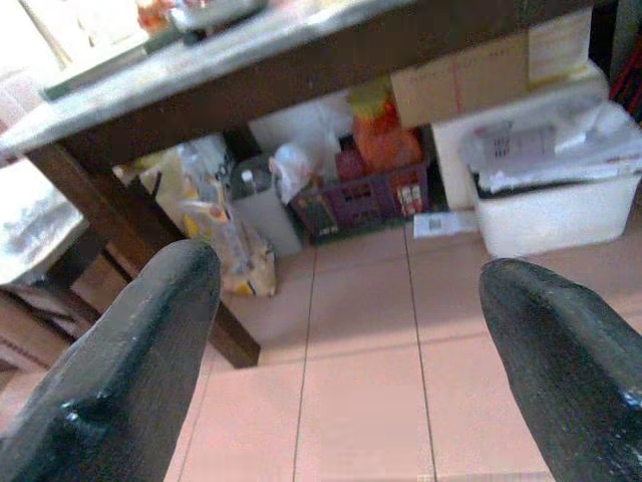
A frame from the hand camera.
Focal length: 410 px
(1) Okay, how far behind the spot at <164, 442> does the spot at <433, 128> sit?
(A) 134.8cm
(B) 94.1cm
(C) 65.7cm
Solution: (B) 94.1cm
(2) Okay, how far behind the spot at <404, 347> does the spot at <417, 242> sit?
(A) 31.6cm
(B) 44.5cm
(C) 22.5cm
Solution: (C) 22.5cm
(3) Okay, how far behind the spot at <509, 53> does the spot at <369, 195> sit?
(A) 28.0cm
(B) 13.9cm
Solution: (A) 28.0cm
